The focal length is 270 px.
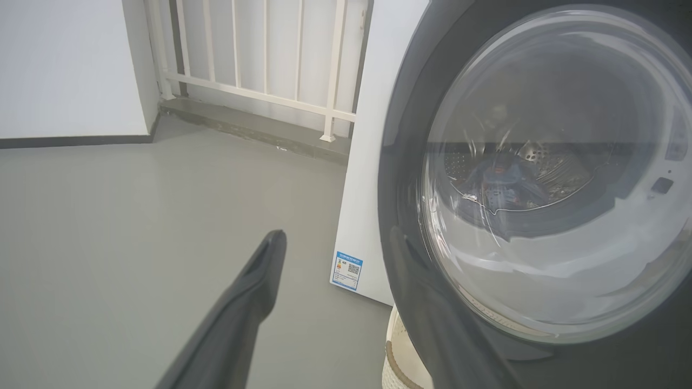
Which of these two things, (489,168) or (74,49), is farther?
(74,49)

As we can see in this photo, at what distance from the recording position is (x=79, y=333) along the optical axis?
1.647ft

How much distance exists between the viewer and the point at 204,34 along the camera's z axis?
3.967 feet

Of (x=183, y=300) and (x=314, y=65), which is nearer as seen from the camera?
(x=183, y=300)

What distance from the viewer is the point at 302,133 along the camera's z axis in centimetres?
130.9

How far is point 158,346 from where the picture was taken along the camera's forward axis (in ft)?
1.665

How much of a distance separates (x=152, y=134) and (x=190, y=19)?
0.581 meters

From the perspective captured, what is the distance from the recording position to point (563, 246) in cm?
45.8

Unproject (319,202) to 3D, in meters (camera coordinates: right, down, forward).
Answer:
(-0.095, 0.052, 1.004)

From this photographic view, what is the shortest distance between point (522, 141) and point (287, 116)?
111.5 cm

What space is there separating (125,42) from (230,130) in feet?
1.813

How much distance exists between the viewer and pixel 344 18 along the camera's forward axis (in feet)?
3.313

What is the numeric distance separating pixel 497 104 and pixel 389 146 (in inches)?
7.16

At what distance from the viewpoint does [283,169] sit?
1199mm

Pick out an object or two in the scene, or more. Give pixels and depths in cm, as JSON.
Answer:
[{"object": "low kerb", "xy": [253, 126], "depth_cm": 131.5}, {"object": "white railing", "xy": [265, 53], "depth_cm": 116.1}]

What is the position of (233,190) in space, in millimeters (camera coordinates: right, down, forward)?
(-417, 9, 1005)

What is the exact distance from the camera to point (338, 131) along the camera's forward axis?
4.196ft

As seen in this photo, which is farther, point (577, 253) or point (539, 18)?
point (577, 253)
